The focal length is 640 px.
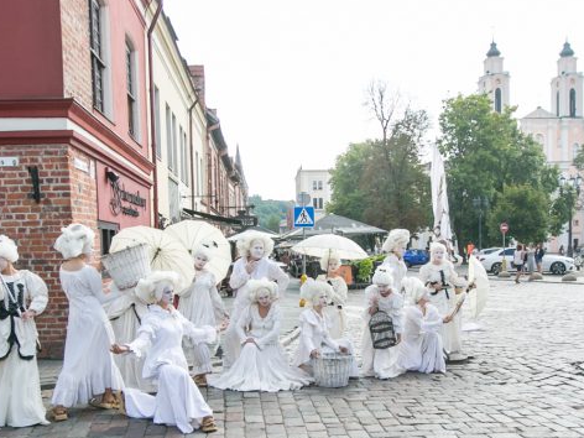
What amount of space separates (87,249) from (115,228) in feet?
16.5

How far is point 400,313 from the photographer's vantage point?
325 inches

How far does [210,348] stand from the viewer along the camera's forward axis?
9548 mm

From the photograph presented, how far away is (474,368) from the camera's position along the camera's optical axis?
8.28 metres

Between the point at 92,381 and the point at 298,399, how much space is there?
2136 millimetres

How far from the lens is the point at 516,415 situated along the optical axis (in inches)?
231

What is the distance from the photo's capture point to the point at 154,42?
1725 centimetres

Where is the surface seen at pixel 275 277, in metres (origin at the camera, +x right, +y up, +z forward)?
(-0.21, -0.84, 9.08)

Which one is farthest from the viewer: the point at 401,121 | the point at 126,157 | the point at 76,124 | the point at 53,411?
the point at 401,121

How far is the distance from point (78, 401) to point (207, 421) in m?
1.59

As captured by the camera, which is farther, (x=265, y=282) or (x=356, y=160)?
(x=356, y=160)

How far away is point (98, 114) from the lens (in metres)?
11.1

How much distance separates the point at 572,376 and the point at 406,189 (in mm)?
38239

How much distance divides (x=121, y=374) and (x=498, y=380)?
14.7ft

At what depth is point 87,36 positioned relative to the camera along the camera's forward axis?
1073cm

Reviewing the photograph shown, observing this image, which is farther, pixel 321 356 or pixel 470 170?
pixel 470 170

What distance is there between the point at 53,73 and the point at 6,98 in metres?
0.69

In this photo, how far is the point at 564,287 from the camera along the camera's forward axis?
22580 mm

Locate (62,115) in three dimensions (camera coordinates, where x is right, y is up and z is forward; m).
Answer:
(-3.08, 1.39, 9.44)

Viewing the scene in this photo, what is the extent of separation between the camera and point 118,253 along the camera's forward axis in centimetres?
767

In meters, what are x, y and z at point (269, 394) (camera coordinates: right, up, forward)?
(-0.25, -2.03, 7.40)

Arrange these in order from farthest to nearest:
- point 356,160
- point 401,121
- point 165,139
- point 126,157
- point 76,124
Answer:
point 356,160 → point 401,121 → point 165,139 → point 126,157 → point 76,124

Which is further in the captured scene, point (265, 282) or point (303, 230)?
point (303, 230)
